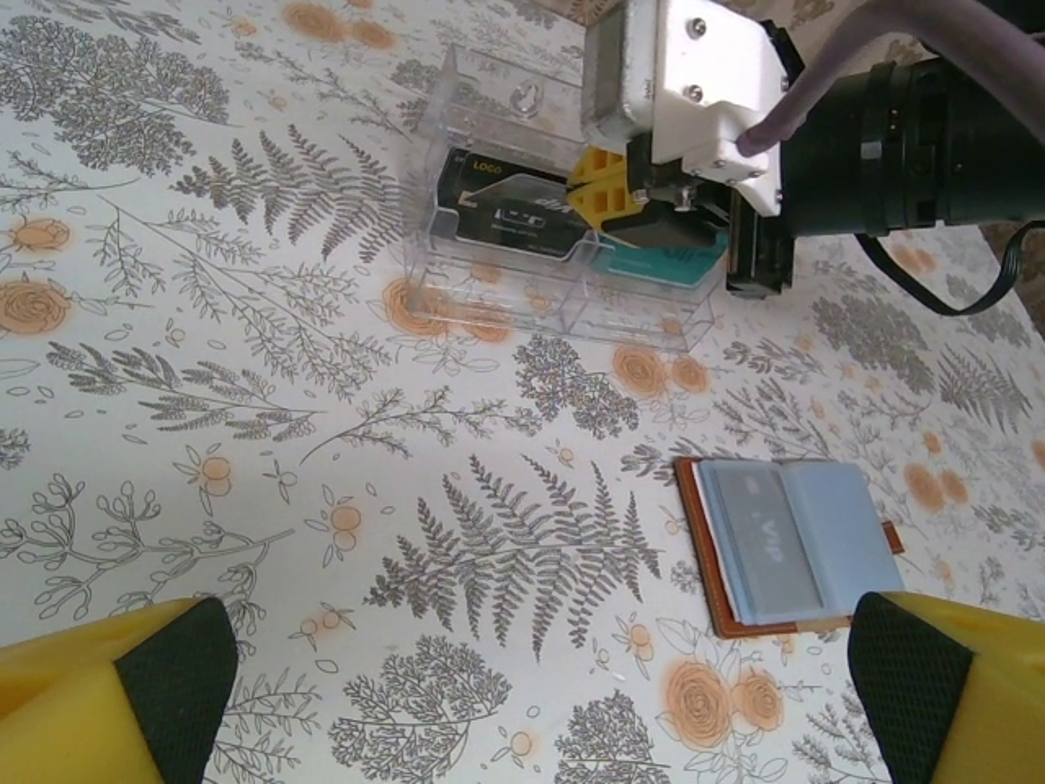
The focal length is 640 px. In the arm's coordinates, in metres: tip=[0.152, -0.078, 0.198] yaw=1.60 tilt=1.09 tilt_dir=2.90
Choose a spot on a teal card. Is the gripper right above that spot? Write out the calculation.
Teal card: pixel (662, 262)
Going straight down, the gripper lands at: (311, 731)
Offset right in the picture ≈ 0.159 m
Offset up in the picture ≈ 0.258 m
Picture right, in the arm's axes = (cos(yaw), sin(yaw)) = (cos(1.60), sin(1.60)) = (-0.029, 1.000)
Picture up, in the arm's axes = (-sin(yaw), cos(yaw)) = (-1.000, -0.029)
Move = offset right × picture right + offset up × picture up = 0.159 × (-0.029, 1.000) + 0.258 × (-1.000, -0.029) = (-0.263, 0.152) m
Goal = tip + move = (0.152, -0.078) + (-0.263, 0.152) = (-0.111, 0.074) m
Length of the move = √((-0.263)² + 0.152²) = 0.304 m
Lined up (within 0.02 m)? 0.304 ≥ 0.02, so no
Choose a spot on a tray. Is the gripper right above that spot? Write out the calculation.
Tray: pixel (490, 250)
Going straight down, the gripper lands at: (311, 731)
Offset right in the picture ≈ 0.054 m
Offset up in the picture ≈ 0.247 m
Picture right, in the arm's axes = (cos(yaw), sin(yaw)) = (cos(1.60), sin(1.60)) = (-0.029, 1.000)
Picture up, in the arm's axes = (-sin(yaw), cos(yaw)) = (-1.000, -0.029)
Move = offset right × picture right + offset up × picture up = 0.054 × (-0.029, 1.000) + 0.247 × (-1.000, -0.029) = (-0.249, 0.047) m
Goal = tip + move = (0.152, -0.078) + (-0.249, 0.047) = (-0.097, -0.031) m
Length of the move = √((-0.249)² + 0.047²) = 0.253 m
Lined up (within 0.02 m)? 0.253 ≥ 0.02, so no
